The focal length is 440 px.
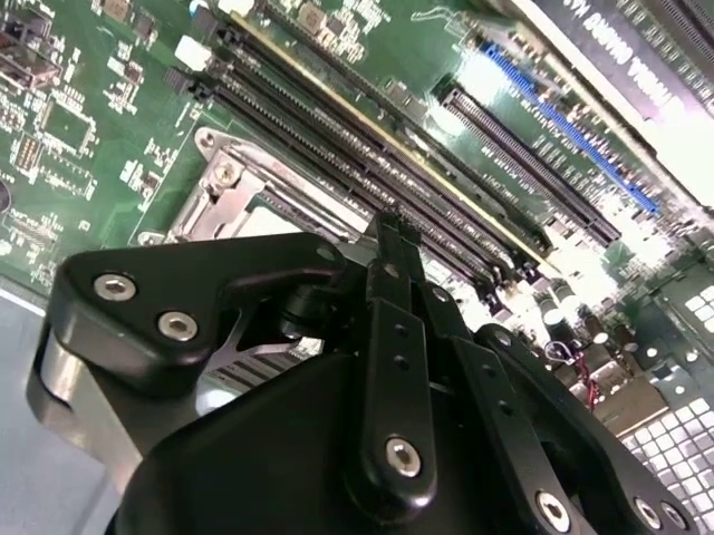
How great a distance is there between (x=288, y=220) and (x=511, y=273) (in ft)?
0.31

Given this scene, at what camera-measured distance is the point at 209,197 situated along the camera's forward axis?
0.17 metres

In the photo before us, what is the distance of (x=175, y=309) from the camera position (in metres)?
0.07

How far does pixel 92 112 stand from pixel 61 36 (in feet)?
0.08

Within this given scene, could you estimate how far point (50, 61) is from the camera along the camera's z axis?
0.503 feet

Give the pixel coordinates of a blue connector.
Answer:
[568, 128]

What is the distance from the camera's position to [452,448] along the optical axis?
3.07 inches

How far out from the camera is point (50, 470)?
16.8 centimetres

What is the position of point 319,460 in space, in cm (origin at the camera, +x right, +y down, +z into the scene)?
(-0.5, 2.9, 6.5)

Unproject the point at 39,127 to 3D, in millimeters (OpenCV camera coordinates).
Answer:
(-121, -53, 167)

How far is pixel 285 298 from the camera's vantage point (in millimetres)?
106

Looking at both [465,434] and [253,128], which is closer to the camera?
[465,434]

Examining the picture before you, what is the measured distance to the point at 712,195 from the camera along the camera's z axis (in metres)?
0.10

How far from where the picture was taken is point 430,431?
70mm

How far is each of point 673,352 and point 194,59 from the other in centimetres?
22.1

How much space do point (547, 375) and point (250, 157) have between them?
0.12 meters

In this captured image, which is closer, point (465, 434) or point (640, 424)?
point (465, 434)

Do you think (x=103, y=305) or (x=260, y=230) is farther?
(x=260, y=230)
